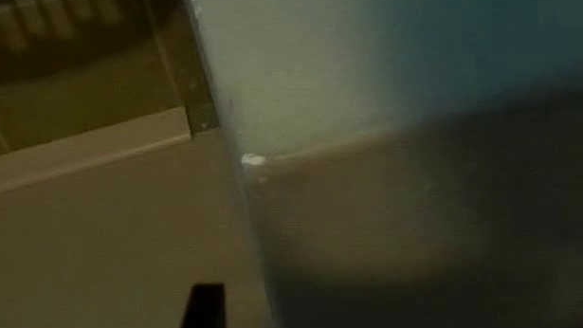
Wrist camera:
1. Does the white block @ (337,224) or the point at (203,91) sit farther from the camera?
The more distant is the point at (203,91).
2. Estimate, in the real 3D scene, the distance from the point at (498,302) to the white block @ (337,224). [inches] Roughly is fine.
5 inches
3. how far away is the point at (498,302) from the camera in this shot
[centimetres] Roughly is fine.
Close to 37 centimetres.
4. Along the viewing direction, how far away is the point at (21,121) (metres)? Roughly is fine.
Estimated at 1.17 metres.
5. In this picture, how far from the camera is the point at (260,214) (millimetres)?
About 274 millimetres from the camera.
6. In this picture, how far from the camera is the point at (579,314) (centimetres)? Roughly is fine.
Its depth is about 40 centimetres.
